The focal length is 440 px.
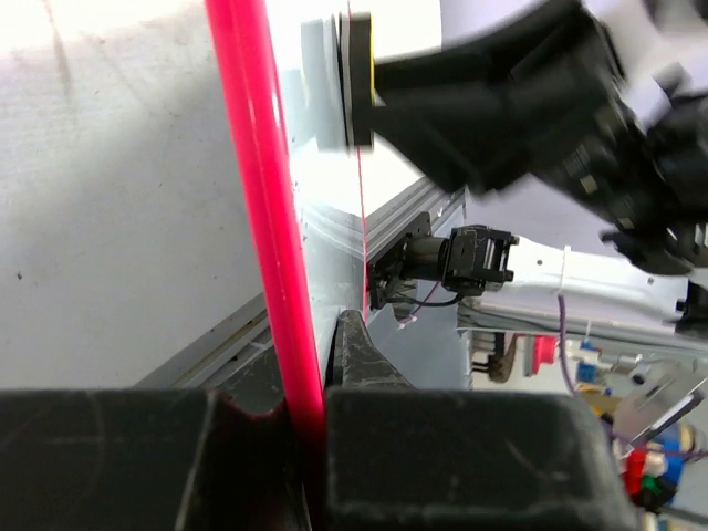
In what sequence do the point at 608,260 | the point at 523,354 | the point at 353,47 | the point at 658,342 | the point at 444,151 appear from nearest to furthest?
1. the point at 353,47
2. the point at 444,151
3. the point at 608,260
4. the point at 658,342
5. the point at 523,354

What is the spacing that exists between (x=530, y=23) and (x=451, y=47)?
42 millimetres

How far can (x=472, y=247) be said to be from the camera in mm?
536

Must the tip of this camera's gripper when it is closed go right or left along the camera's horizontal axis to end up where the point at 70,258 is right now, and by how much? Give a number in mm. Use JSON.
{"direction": "left", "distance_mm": 147}

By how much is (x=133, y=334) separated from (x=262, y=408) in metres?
0.244

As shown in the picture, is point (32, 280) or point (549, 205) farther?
point (549, 205)

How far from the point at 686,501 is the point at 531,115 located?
2664 millimetres

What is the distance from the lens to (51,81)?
22.1 cm

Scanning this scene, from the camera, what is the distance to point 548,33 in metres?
0.229

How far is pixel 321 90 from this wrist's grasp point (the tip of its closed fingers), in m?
0.085

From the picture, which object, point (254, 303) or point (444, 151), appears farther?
point (254, 303)

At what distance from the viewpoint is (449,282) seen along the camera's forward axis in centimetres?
55.7

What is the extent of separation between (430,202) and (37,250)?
568mm

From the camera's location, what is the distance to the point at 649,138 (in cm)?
24.9

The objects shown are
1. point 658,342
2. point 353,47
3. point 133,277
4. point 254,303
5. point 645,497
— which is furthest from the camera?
point 645,497

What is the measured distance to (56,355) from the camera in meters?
0.237

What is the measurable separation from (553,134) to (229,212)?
9.03 inches

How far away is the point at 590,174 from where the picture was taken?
0.847 ft

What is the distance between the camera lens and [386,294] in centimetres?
58.3

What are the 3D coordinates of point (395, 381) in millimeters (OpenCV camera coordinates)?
(10, 21, 83)

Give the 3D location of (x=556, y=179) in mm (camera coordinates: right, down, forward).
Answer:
(128, -54, 261)

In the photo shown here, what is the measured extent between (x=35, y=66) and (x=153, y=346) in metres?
0.172

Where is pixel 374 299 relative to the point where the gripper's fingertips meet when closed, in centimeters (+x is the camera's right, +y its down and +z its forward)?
(4.2, 2.1, 40.5)

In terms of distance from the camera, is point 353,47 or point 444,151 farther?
point 444,151

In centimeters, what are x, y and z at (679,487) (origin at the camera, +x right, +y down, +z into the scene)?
(162.1, 105.6, 208.8)

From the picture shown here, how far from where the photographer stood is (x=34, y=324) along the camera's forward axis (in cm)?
22.6

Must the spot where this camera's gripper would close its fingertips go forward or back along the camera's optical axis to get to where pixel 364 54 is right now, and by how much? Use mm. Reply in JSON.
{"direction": "forward", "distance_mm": 68}
